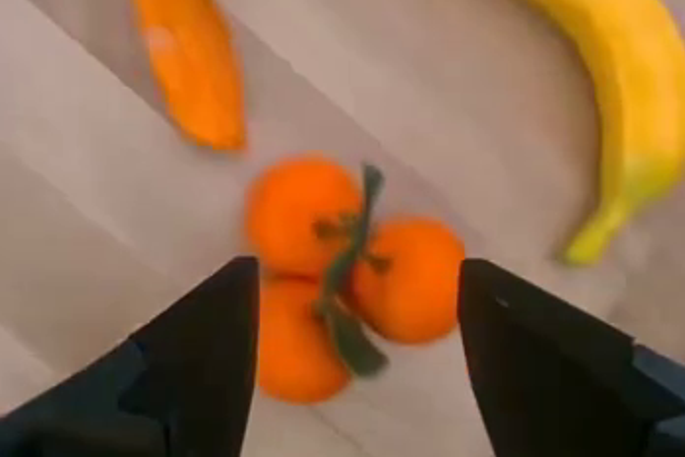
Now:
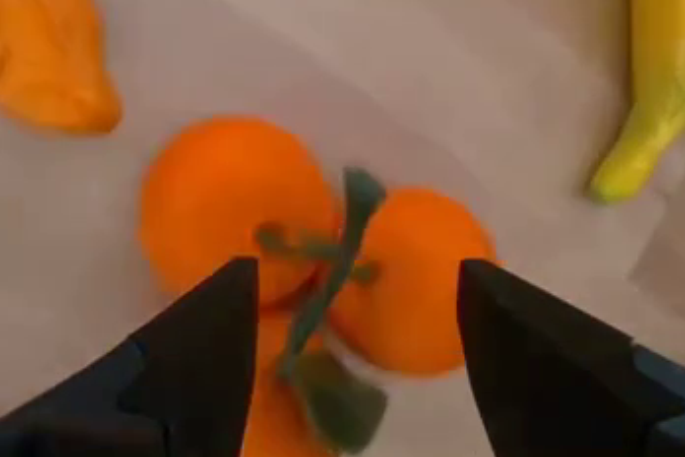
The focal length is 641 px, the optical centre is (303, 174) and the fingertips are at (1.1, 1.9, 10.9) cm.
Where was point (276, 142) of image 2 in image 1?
[341, 178]
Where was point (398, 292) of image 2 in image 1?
[403, 280]
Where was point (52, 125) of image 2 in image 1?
[210, 142]
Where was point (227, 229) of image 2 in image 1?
[297, 222]
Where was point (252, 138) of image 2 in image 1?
[323, 168]
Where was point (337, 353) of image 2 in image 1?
[352, 318]
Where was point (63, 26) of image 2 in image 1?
[225, 90]
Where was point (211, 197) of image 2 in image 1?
[294, 202]
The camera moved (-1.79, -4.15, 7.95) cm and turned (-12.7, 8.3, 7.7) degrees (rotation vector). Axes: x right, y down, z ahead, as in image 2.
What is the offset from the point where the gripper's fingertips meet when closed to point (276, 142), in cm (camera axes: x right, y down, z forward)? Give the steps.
Same point in image 1: (341, 178)
Lens distortion: small
Corrected for the turn = (341, 178) rotated by (12.7, -8.3, -7.7) degrees = (238, 35)
Parallax in y = 35 - 142 = -107 px
Pixels from centre = 35 - 174 = -139 px
Depth = (focal length · move down - pixels from centre · move ahead) / parallax = (641 · (-4.15) - (-139) · 7.95) / (-107) = (-2660.15 - (-1105.05)) / (-107) = -1555.1 / (-107) = 14.5 cm
Right of the camera = (x - centre x) · depth / focal length = (276 - 303) · 14.5 / 641 = -0.6 cm
Down from the camera = (y - centre y) · depth / focal length = (142 - 174) · 14.5 / 641 = -0.7 cm
From the fingertips = (right, down, depth) - fingertips = (-0.6, -0.7, 14.5) - (1.1, 1.9, 10.9) = (-1.7, -2.6, 3.6) cm
Between the fingers? no
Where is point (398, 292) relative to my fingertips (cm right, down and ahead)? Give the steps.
Same point in image 1: (403, 280)
Lens distortion: small
Corrected for the turn = (403, 280) rotated by (12.7, -8.3, -7.7) degrees = (312, 129)
Parallax in y = 129 - 292 = -163 px
Pixels from centre = 129 - 174 = -45 px
Depth = (focal length · move down - pixels from centre · move ahead) / parallax = (641 · (-4.15) - (-45) · 7.95) / (-163) = (-2660.15 - (-357.75)) / (-163) = -2302.4 / (-163) = 14.1 cm
Right of the camera = (x - centre x) · depth / focal length = (398 - 303) · 14.1 / 641 = 2.1 cm
Down from the camera = (y - centre y) · depth / focal length = (292 - 174) · 14.1 / 641 = 2.6 cm
From the fingertips = (right, down, depth) - fingertips = (2.1, 2.6, 14.1) - (1.1, 1.9, 10.9) = (1.0, 0.7, 3.2) cm
Between the fingers? no
